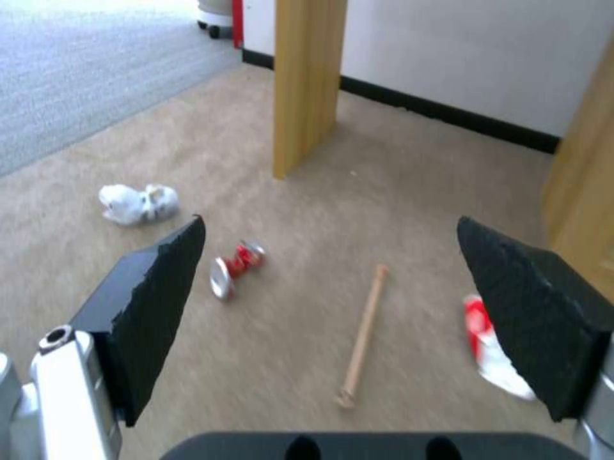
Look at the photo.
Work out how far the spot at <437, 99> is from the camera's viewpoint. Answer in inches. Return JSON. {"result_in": 45.2}
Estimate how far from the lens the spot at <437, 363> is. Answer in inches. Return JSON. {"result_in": 19.5}
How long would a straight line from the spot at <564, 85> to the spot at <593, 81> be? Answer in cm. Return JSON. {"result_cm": 29.7}
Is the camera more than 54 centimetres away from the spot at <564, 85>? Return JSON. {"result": true}
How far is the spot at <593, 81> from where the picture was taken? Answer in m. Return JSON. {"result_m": 0.719}
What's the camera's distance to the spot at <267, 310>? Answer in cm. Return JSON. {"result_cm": 54.4}
